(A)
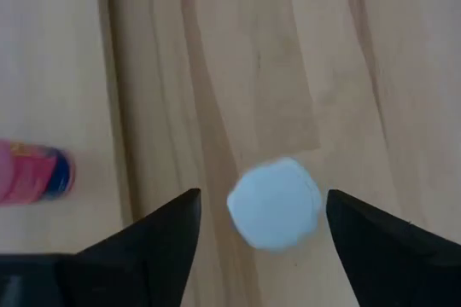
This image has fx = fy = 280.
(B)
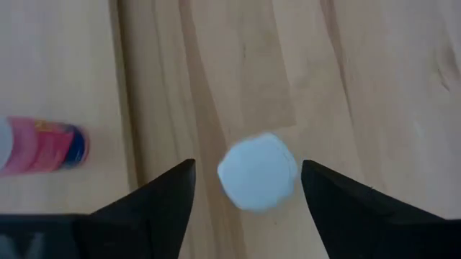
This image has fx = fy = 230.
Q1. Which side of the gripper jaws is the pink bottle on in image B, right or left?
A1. left

